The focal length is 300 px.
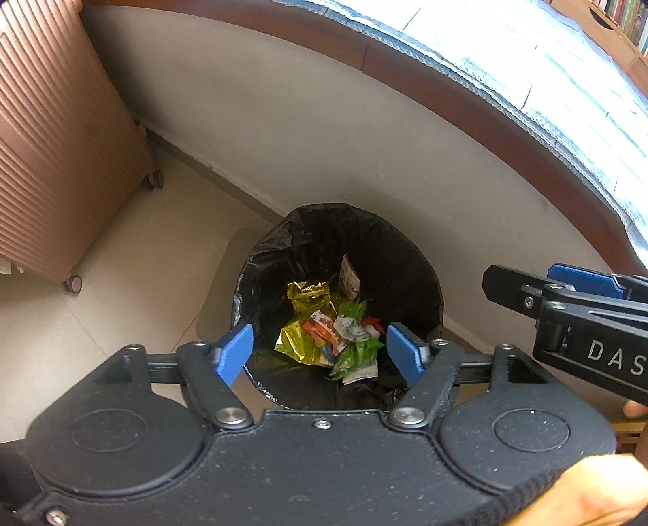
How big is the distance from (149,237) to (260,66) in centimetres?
62.5

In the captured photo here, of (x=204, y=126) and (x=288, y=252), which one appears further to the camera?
(x=204, y=126)

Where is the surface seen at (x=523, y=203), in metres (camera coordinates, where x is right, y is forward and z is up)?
(0.212, 0.264, 0.055)

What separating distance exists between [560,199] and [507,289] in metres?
0.170

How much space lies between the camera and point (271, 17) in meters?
0.216

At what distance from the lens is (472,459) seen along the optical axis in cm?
4.3

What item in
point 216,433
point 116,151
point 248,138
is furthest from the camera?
point 116,151

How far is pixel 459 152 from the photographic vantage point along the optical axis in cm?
27.5

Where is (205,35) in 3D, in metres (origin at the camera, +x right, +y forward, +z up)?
(-0.162, 0.317, 0.307)

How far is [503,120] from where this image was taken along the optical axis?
18.3 centimetres

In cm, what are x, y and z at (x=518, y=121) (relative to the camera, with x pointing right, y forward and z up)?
(14.5, 17.3, 9.9)

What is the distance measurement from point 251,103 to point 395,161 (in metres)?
0.241

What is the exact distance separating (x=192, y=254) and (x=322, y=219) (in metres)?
0.484

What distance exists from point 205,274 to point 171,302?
122mm

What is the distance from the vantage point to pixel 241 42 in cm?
30.2

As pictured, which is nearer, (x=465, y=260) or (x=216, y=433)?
(x=216, y=433)

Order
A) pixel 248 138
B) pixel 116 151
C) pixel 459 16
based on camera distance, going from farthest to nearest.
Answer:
pixel 116 151 → pixel 248 138 → pixel 459 16

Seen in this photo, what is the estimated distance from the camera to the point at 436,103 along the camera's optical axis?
220 mm

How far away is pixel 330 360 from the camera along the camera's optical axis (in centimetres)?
47.5

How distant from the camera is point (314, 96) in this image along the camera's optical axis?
13.20 inches

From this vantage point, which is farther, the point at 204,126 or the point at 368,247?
the point at 204,126

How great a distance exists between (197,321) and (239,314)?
0.424m

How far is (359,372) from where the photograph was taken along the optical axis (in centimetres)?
45.6
